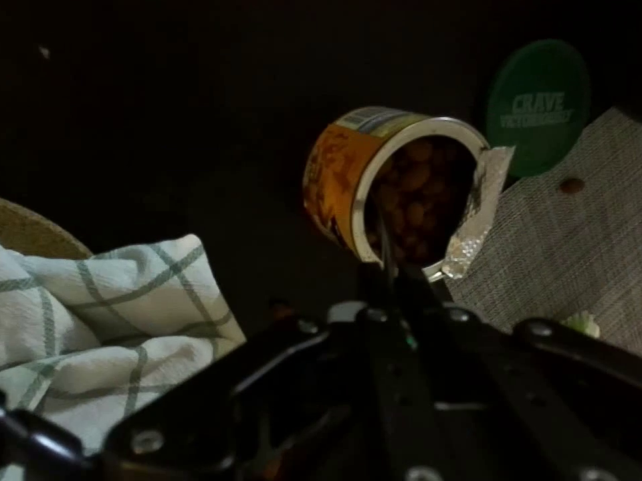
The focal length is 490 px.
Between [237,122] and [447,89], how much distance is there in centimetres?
13.2

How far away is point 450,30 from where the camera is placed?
0.29 m

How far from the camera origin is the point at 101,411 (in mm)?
208

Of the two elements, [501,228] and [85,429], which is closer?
[85,429]

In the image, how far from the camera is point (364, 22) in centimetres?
26.3

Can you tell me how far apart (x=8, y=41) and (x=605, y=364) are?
0.792ft

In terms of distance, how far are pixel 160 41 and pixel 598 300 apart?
40.1cm

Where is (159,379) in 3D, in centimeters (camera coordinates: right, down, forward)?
(-7.6, 6.5, 22.7)

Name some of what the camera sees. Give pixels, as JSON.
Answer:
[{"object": "spoon", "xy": [386, 248]}]

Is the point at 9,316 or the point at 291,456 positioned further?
the point at 9,316

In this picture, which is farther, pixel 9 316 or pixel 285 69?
pixel 285 69

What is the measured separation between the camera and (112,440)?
8.1 cm

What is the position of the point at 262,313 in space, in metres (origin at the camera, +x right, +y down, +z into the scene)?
(-0.036, 0.045, 0.297)

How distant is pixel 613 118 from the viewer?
1.196 ft

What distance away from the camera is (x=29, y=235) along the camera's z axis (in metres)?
0.22

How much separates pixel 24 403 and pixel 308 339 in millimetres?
138

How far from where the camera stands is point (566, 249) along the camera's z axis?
0.39 metres

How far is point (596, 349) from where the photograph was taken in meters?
0.12
